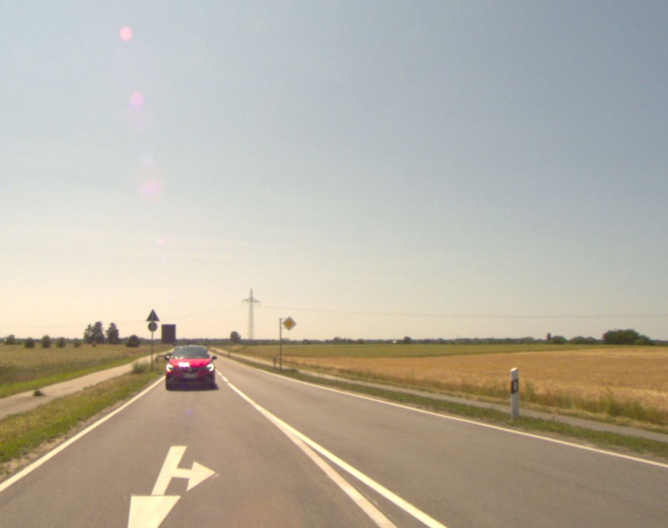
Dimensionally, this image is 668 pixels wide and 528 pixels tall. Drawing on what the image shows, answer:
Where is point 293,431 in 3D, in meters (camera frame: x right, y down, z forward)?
(-0.79, 3.14, 10.77)

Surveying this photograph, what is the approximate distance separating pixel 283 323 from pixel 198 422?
2190cm

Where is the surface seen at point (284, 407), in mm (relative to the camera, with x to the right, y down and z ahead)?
(-1342, 3707, 14823)

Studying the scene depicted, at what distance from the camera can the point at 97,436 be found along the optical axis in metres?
9.83

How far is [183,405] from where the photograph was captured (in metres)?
15.1

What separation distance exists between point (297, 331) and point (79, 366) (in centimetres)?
1842

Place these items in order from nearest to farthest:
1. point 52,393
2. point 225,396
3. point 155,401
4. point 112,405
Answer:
point 112,405, point 155,401, point 225,396, point 52,393

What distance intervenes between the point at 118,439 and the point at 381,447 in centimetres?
454

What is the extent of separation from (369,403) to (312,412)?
2.58 meters

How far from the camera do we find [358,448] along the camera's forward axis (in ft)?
29.8

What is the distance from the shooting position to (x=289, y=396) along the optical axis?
1767cm

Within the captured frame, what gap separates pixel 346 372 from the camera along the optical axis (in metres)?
44.9

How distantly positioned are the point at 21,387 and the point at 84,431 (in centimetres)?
1326

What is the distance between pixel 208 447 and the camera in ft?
28.7

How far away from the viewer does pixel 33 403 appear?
16.5 metres

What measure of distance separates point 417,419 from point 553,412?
9.92 metres

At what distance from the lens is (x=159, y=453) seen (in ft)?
27.0

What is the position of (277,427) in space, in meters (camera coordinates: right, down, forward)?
(-1.14, 3.20, 11.13)

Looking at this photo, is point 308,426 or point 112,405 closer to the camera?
point 308,426

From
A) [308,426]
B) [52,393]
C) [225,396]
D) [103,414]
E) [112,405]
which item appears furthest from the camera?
[52,393]

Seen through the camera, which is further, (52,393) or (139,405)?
(52,393)

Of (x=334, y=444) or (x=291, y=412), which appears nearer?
(x=334, y=444)

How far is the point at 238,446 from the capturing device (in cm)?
895
